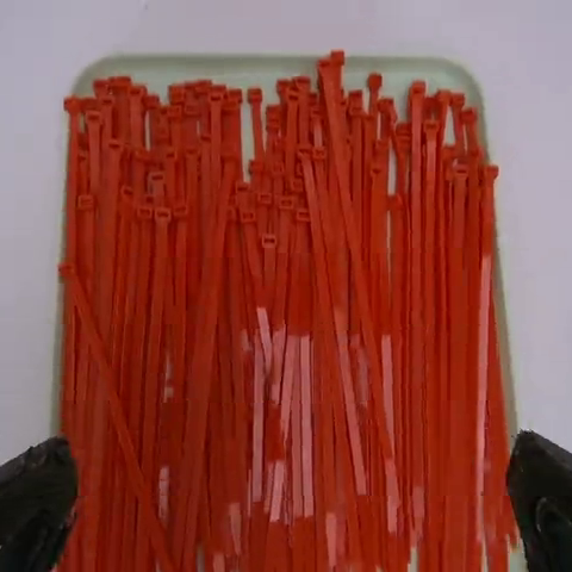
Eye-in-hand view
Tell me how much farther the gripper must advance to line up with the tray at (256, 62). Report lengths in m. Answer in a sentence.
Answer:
The approach depth from the fingertips to the tray at (256, 62) is about 0.271 meters.
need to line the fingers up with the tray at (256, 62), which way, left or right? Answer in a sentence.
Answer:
With respect to the fingers, the tray at (256, 62) is located on the left.
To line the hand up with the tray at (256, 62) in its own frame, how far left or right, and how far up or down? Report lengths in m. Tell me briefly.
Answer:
You'd move 0.023 meters to the left and 0.073 meters up.
